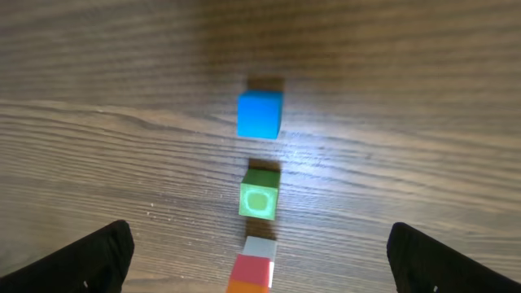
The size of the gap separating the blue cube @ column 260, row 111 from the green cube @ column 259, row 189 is 3.2 centimeters.
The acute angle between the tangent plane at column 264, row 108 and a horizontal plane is 3°.
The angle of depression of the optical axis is 70°.
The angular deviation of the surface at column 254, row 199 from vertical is 87°.
